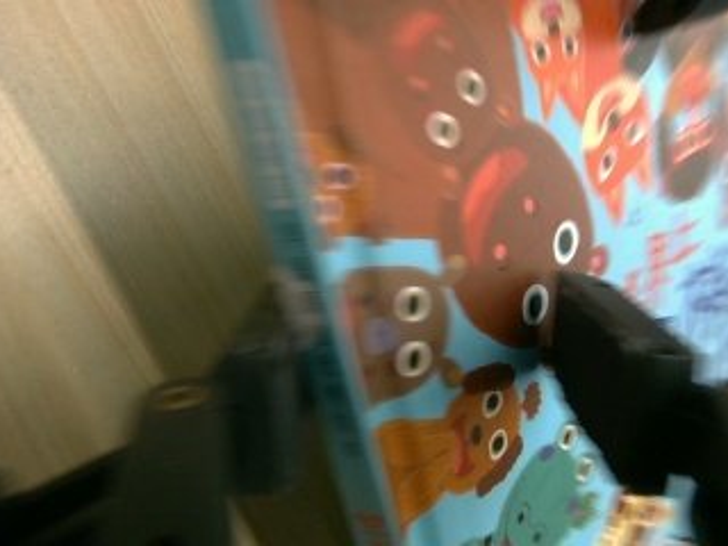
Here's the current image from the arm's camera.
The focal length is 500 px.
What distance separates the book seen at (456, 146) from the camera? 3.4 inches
What distance separates the spot at (299, 253) from the camera? 3.0 inches
